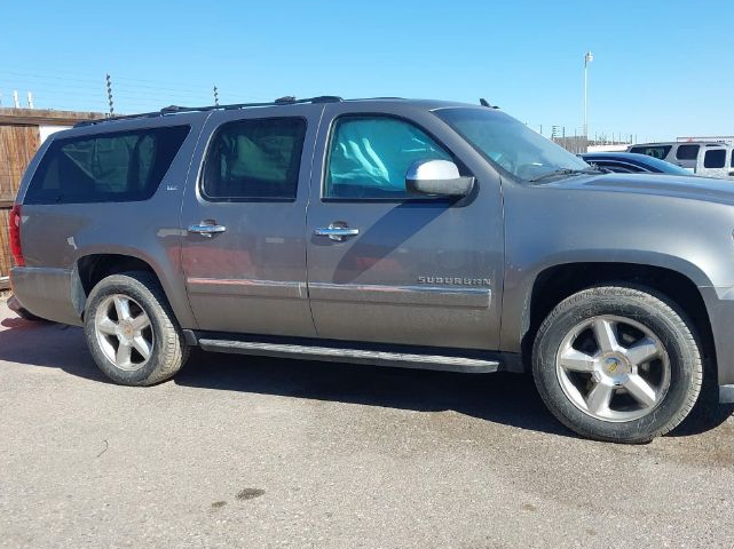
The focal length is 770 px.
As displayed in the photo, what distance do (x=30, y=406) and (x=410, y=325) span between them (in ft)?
8.58

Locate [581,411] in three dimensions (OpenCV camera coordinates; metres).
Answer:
(1.12, 0.71, 3.94)

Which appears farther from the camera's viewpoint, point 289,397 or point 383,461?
point 289,397

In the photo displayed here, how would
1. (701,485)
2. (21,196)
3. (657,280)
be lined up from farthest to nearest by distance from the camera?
(21,196) > (657,280) > (701,485)

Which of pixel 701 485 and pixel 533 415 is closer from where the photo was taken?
pixel 701 485

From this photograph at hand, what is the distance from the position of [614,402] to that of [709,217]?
109 centimetres

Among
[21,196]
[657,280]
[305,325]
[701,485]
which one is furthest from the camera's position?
[21,196]

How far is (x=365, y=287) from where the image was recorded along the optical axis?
14.5 feet

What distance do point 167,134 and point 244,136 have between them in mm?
658

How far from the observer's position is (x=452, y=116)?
178 inches

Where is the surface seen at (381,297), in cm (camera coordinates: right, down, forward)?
(9, 13, 439)

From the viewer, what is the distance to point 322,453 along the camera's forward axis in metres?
3.97

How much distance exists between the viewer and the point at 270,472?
3.76 m

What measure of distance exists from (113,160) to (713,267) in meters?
4.03

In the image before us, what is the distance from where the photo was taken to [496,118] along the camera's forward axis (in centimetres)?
494

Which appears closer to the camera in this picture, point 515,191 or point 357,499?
point 357,499

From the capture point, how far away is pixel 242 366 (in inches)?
231

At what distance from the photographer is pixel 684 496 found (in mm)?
3278

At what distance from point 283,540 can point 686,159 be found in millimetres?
19780

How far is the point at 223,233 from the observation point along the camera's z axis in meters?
4.87

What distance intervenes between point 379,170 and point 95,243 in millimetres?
2201

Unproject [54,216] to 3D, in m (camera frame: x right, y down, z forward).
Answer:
(-2.26, -0.42, 5.68)

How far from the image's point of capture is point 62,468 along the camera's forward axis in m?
3.97
